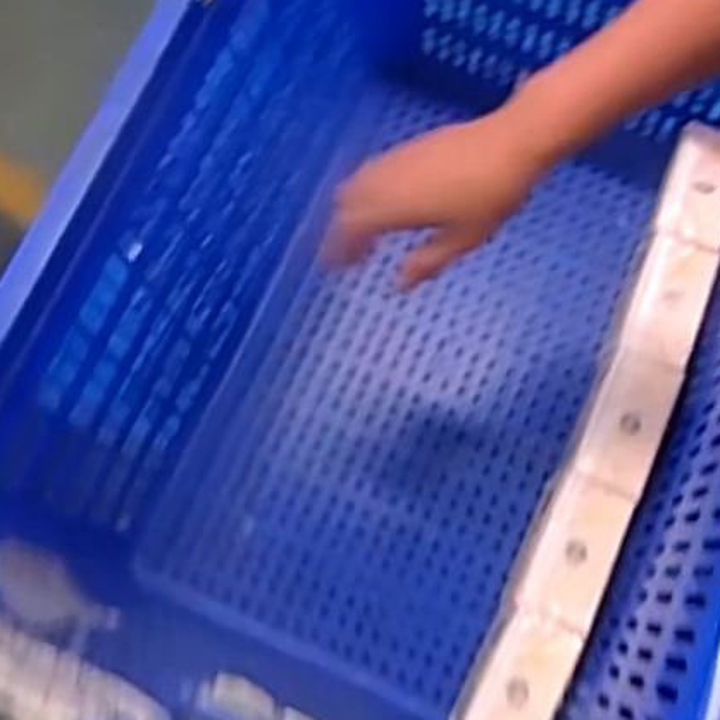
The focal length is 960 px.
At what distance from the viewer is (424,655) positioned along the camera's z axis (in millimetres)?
857

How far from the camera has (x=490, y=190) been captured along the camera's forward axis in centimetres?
53.6

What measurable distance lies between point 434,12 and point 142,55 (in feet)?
1.462

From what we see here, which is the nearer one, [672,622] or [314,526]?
[672,622]

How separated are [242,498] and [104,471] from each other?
0.154 metres

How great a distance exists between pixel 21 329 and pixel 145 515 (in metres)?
0.325

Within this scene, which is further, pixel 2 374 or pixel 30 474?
pixel 30 474

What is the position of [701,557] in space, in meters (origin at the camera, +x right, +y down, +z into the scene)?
(0.222, 0.127, 0.621)

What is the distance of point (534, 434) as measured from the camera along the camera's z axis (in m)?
0.894

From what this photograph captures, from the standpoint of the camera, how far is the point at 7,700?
1.749 ft

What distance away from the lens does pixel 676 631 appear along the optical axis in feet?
2.040

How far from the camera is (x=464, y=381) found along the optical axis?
916 mm

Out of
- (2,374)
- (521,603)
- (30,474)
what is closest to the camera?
(2,374)

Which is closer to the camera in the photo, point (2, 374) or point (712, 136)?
point (2, 374)

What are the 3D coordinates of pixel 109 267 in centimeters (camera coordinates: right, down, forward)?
(-17.2, -6.4, 66.8)

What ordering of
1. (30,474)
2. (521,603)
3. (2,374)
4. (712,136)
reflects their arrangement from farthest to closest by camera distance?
(712,136) > (521,603) > (30,474) > (2,374)

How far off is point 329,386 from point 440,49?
0.383 metres

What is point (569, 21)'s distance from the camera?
0.880m

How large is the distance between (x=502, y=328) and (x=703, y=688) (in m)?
0.441

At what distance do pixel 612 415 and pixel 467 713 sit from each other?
0.269m

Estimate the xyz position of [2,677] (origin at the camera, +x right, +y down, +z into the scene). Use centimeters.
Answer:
(-19.3, 17.2, 53.5)

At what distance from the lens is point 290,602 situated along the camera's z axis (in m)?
0.881

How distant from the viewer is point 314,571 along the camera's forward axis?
88.6 centimetres
